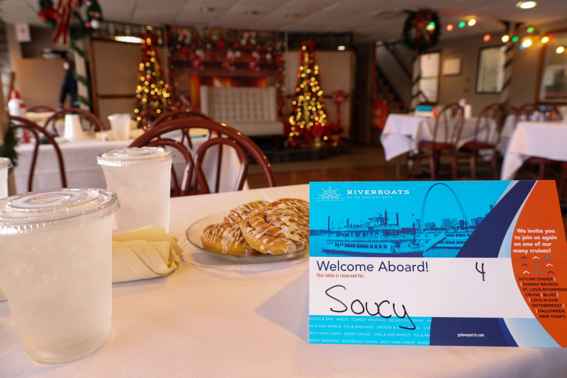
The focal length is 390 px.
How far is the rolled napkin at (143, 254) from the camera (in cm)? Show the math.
Edge pixels: (112, 251), (182, 251)
Physical size ≈ 10.5 cm
Size in the image = 182 - 112 = 70 px
Distance = focal length × physical size / size in the image = 390 × 10.5 / 70 = 58.5 cm
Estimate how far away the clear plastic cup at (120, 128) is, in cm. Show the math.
Edge pixels: (118, 113), (118, 140)
Physical size ≈ 16.5 cm
Size in the image = 140 - 113 = 27 px
Distance = focal length × physical size / size in the image = 390 × 16.5 / 27 = 238.3 cm
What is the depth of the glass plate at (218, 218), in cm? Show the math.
Edge pixels: (186, 230), (307, 250)
Physical size ≈ 20.0 cm
Size in the image = √((307 - 186)² + (250 - 230)²) = 123 px
Distance = focal length × physical size / size in the image = 390 × 20.0 / 123 = 63.4 cm
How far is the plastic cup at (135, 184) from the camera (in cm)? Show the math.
Edge pixels: (133, 147), (133, 229)
Physical size ≈ 14.3 cm
Size in the image = 229 - 147 = 82 px
Distance = focal length × physical size / size in the image = 390 × 14.3 / 82 = 68.0 cm
